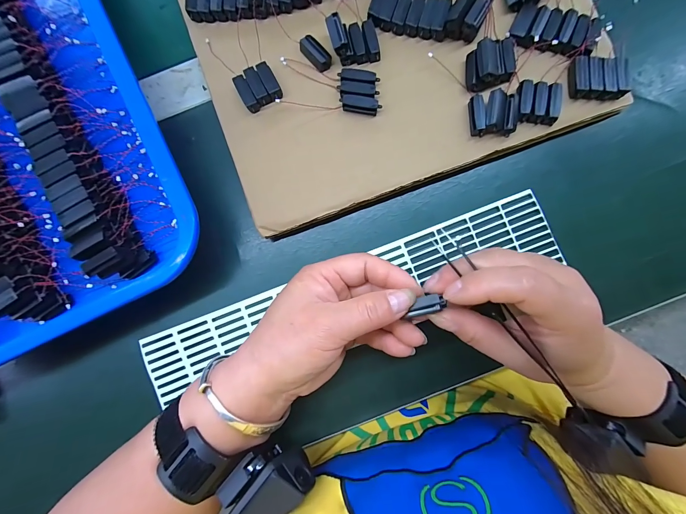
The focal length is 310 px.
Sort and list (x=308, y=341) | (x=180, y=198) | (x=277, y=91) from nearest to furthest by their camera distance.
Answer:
(x=308, y=341) → (x=180, y=198) → (x=277, y=91)

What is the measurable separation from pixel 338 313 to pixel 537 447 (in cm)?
15.5

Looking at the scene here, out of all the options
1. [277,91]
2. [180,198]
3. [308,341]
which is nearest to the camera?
[308,341]

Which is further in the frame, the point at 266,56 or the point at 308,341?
the point at 266,56

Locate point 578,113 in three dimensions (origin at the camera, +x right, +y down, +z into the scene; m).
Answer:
(0.185, -0.113, 0.242)

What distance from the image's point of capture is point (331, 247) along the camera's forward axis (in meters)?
0.253

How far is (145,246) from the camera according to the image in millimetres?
246

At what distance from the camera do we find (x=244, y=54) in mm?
238

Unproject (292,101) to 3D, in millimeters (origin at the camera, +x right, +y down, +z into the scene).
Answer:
(-40, -123, 243)

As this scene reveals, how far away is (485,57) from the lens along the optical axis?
0.224 m

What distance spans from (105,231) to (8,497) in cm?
27.1

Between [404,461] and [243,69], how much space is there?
0.307 metres

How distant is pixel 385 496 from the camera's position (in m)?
0.183

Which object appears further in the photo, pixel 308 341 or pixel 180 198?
pixel 180 198

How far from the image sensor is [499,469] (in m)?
0.187

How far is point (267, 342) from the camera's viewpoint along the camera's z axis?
0.177 m

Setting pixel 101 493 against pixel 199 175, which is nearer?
pixel 101 493

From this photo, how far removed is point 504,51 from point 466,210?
0.395 ft

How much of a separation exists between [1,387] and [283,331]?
0.273 m

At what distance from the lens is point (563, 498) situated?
0.167 m

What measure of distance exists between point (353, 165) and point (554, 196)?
16.6cm

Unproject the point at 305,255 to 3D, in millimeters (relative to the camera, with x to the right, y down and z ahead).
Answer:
(-31, -1, 255)

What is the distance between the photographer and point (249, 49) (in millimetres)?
239
